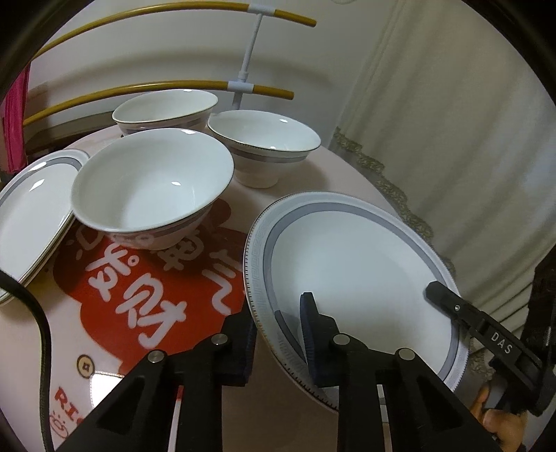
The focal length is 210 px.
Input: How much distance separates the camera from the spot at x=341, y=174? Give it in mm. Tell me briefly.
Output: The camera sees the spot at x=341, y=174 at a depth of 261 millimetres.
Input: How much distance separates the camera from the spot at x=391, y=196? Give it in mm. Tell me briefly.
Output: The camera sees the spot at x=391, y=196 at a depth of 895 millimetres.
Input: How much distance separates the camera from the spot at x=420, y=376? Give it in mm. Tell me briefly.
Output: The camera sees the spot at x=420, y=376 at a depth of 55 millimetres.
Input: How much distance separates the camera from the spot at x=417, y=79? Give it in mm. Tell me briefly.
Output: The camera sees the spot at x=417, y=79 at a depth of 577 millimetres.
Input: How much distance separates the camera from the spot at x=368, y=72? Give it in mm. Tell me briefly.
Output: The camera sees the spot at x=368, y=72 at a depth of 823 millimetres.
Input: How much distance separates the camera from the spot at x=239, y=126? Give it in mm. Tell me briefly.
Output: The camera sees the spot at x=239, y=126 at a depth of 222 millimetres.
